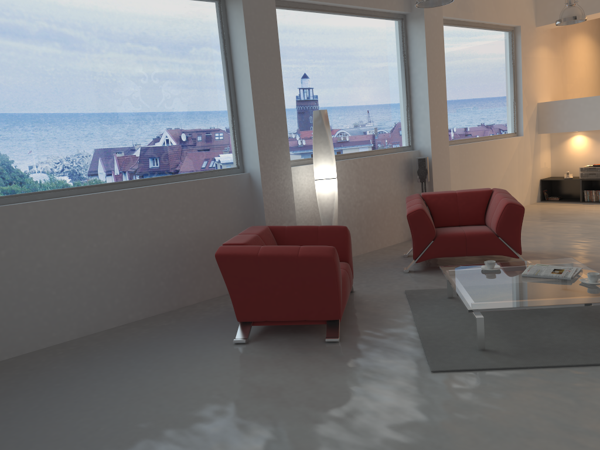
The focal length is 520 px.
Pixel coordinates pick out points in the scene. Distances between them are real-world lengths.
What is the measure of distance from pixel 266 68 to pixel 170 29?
98 centimetres

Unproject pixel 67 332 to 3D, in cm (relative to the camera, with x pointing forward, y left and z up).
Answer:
(439, 196, -91)

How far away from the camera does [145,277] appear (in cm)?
479

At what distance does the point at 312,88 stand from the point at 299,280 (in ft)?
9.68

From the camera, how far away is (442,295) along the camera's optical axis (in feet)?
15.2

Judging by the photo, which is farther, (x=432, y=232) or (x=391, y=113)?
(x=391, y=113)

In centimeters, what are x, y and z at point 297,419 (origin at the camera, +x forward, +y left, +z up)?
(281, 1, -105)

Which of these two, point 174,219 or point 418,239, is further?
point 418,239

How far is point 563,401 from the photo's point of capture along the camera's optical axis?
2743 millimetres

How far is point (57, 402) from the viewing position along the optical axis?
3.29 meters

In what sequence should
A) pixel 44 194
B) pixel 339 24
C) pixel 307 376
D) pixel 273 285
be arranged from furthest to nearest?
pixel 339 24, pixel 44 194, pixel 273 285, pixel 307 376

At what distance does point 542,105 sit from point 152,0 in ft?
22.9

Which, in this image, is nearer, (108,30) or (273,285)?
(273,285)

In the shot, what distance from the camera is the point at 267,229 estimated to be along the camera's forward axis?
4714mm

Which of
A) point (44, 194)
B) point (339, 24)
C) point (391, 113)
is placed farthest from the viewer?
point (391, 113)

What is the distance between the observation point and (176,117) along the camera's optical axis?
5.01 m

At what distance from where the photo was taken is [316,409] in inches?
114

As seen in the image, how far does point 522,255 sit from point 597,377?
294cm

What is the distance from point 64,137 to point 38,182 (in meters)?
0.43

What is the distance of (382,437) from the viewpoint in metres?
2.57

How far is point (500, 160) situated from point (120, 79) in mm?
6175

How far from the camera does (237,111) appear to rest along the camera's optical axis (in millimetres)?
5393

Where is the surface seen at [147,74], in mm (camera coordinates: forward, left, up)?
(4803, 1405, 1395)
